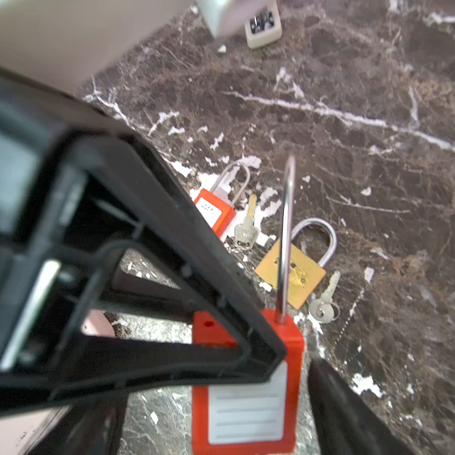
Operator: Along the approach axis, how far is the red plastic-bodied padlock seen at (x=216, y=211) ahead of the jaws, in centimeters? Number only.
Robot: 16.4
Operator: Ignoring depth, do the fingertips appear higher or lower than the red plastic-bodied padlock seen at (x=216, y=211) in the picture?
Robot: lower
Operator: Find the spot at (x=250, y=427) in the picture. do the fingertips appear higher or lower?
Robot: higher
